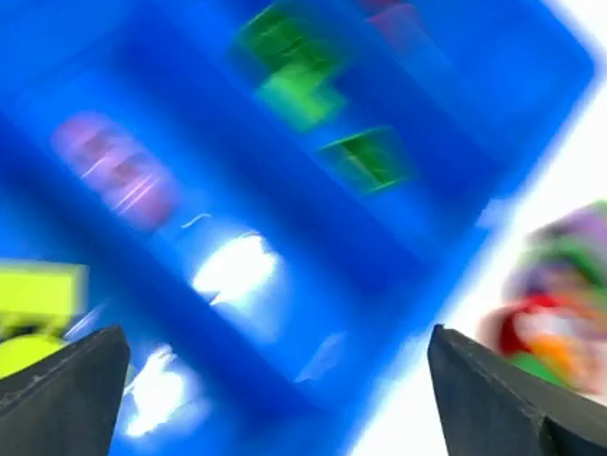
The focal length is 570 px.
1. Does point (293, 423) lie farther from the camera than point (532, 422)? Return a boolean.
true
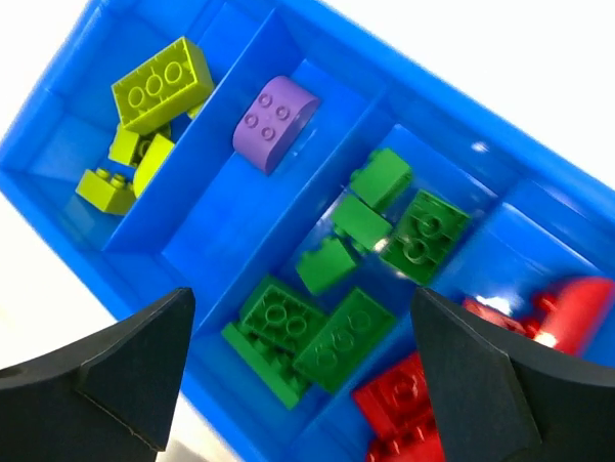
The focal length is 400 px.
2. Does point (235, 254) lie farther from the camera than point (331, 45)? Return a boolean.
true
